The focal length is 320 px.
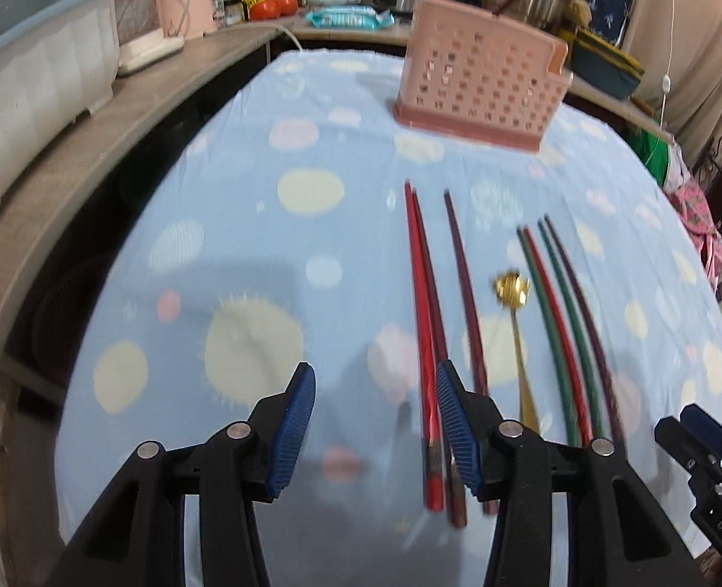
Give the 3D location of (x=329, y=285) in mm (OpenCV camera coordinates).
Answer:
(-20, -5, 199)

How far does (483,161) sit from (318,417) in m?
0.270

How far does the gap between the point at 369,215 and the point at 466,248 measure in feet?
0.247

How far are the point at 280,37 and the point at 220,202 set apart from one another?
511 millimetres

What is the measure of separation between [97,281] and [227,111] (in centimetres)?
24.0

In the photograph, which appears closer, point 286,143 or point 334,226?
point 334,226

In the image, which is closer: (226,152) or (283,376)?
(283,376)

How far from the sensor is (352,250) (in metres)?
0.214

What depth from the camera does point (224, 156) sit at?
0.262 meters

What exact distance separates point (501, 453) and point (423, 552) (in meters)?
0.103

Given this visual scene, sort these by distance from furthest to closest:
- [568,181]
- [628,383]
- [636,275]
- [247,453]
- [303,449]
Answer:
[568,181], [636,275], [628,383], [303,449], [247,453]

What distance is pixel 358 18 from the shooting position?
52.2 centimetres

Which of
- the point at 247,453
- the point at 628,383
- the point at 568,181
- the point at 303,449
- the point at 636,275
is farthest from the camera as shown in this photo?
the point at 568,181

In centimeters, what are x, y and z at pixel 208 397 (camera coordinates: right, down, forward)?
(-8.4, 5.7, 15.6)

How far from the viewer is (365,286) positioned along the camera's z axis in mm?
201

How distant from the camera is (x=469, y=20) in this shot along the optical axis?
19.8cm

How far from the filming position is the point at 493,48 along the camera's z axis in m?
0.219

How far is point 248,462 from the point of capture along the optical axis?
69mm

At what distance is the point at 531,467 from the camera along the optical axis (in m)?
0.058

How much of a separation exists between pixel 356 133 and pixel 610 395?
0.314 metres

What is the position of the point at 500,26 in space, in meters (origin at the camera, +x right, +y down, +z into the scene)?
(0.125, -0.244, 0.197)

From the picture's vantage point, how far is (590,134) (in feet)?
1.291

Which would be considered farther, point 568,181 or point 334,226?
point 568,181
